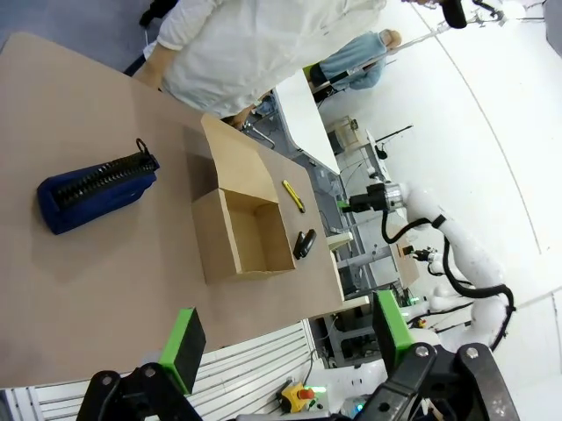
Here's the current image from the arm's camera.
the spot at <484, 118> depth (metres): 3.62
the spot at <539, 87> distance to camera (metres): 3.15
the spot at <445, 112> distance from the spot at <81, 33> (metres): 4.33
